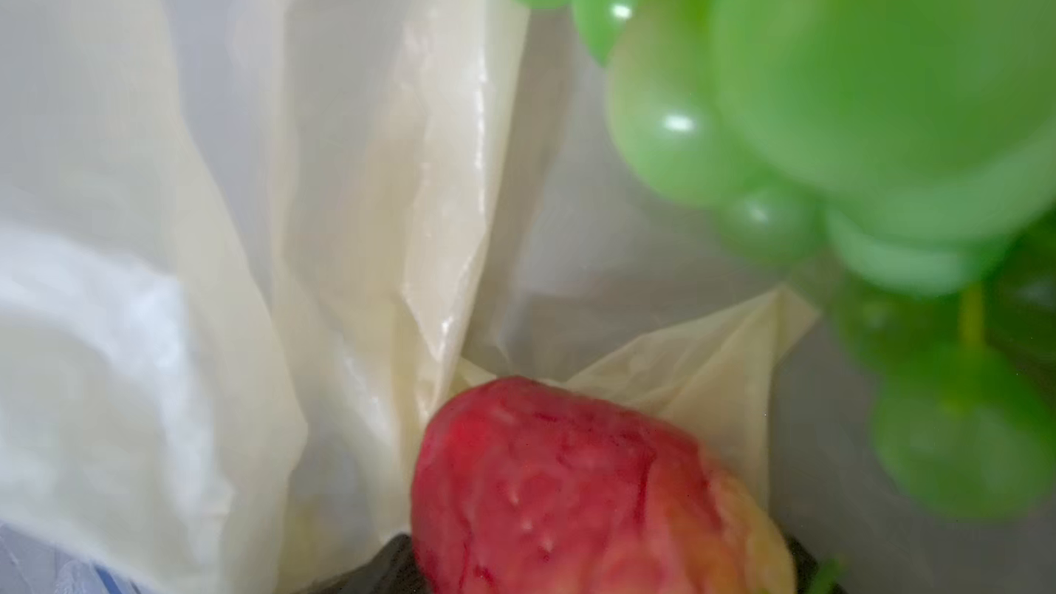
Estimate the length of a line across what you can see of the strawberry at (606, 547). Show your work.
Physical size ≈ 6.0 cm
Edges: (414, 547), (786, 547)
Size in the image = 786 − 414 = 372 px
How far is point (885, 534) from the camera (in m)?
0.087
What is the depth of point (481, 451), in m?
0.082
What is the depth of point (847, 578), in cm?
9.1
